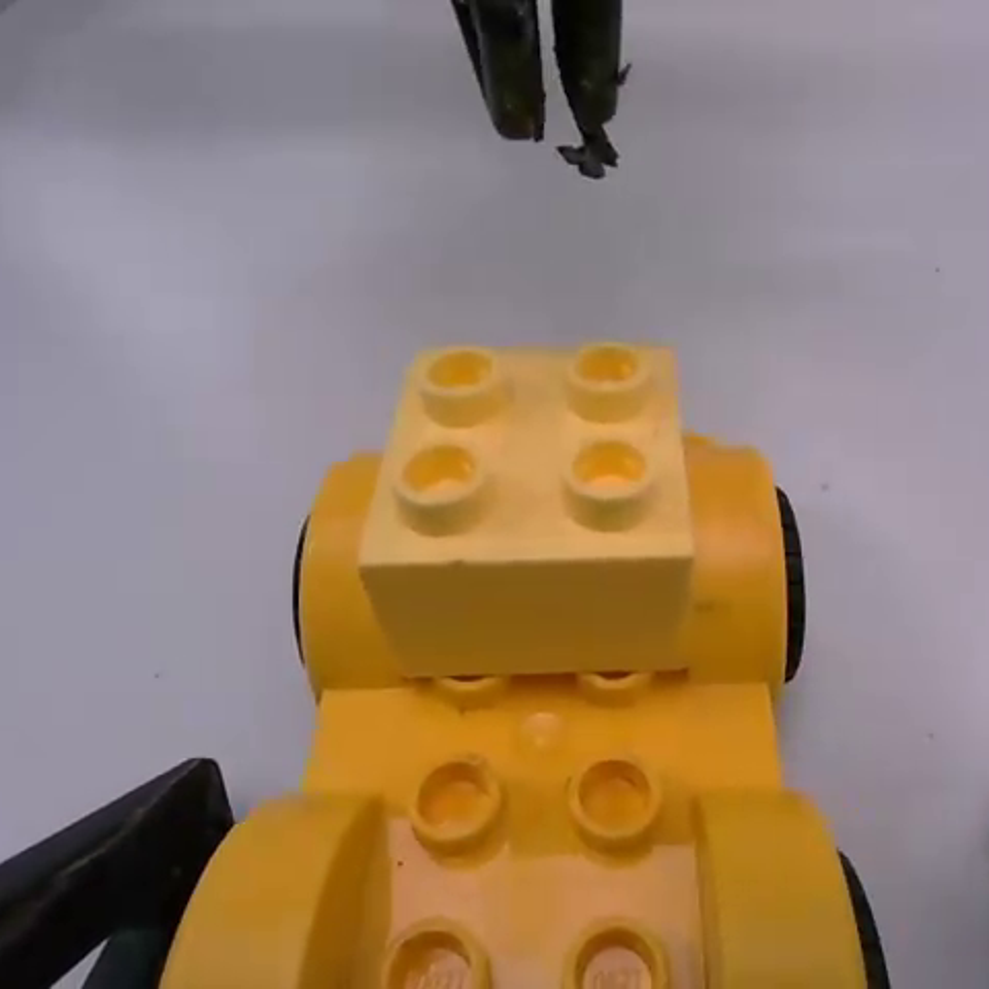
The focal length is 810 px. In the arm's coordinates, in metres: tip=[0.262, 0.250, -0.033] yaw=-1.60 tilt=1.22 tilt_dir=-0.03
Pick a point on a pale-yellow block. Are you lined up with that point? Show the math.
Pale-yellow block: at (526, 544)
Spot straight below the gripper: (620, 800)
Offset right in the picture ~ -0.008 m
Offset up in the picture ~ 0.012 m
Picture right, in the arm's axes = (cos(yaw), sin(yaw)) = (cos(-1.60), sin(-1.60)) = (-0.029, -1.000)
Picture up, in the arm's axes = (-sin(yaw), cos(yaw)) = (1.000, -0.029)
Move = offset right * picture right + offset up * picture up = -0.008 * (-0.029, -1.000) + 0.012 * (1.000, -0.029) = (0.012, 0.008) m
New position = tip + move = (0.262, 0.250) + (0.012, 0.008) = (0.274, 0.258) m
Distance to move = sqrt(0.012**2 + 0.008**2) = 0.014 m
Lined up (within 0.02 m)? 0.014 < 0.02, so yes
